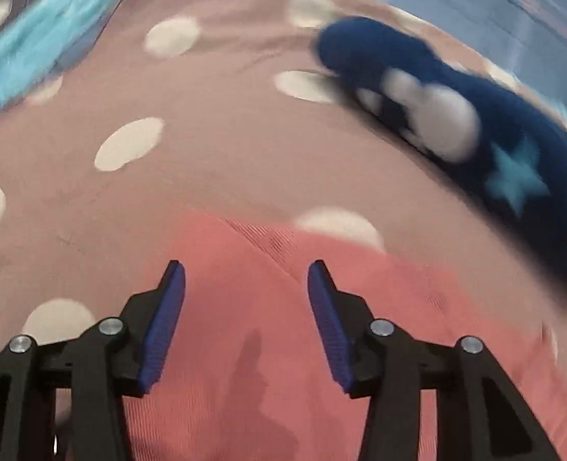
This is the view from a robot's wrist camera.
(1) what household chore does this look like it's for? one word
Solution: Laundry
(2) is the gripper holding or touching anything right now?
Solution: No, the gripper's fingers are open with nothing between them.
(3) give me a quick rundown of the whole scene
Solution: An open black gripper with bluish finger pads is over a coral-red piece of fabric. The fabric lies on a brownish-pink surface with white polka dots. At the upper right there's a navy item with a light blue star and white shapes, and some light blue fabric shows at the upper left.
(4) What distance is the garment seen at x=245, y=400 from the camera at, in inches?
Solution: Roughly 6.5 inches
